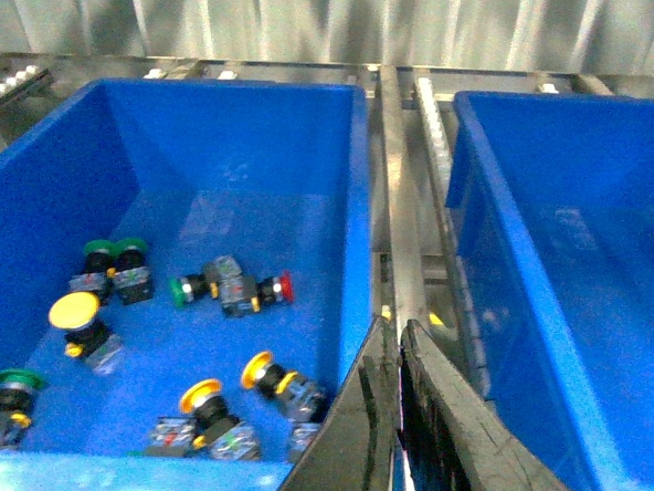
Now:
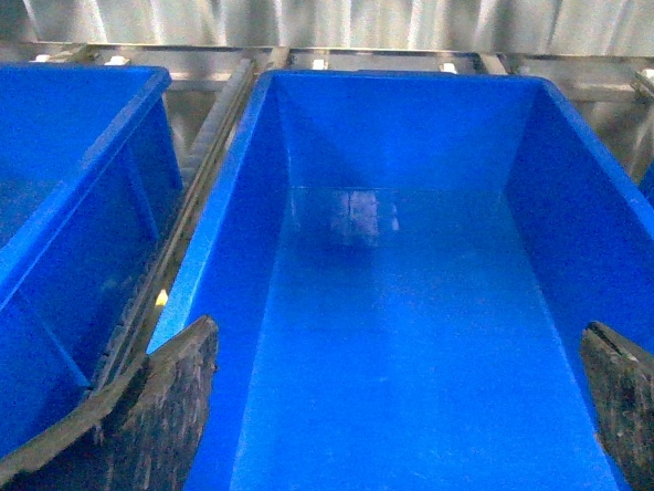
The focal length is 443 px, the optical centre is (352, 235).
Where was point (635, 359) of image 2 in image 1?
on the gripper
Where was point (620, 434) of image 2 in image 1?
on the gripper
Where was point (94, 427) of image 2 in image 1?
on the gripper
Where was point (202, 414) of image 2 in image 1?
on the gripper
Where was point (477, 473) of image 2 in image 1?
out of view
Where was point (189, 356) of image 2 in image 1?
on the gripper
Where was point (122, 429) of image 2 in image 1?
on the gripper
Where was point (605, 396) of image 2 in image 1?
on the gripper
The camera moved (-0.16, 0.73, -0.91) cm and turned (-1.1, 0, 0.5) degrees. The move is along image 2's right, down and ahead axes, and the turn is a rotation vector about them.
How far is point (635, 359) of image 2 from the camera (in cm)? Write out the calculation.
Same point in image 1: it moves with the camera, so can't triangulate
Estimated depth ≈ 8.5 cm
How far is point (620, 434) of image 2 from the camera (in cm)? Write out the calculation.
Same point in image 1: it moves with the camera, so can't triangulate
Estimated depth ≈ 8.8 cm
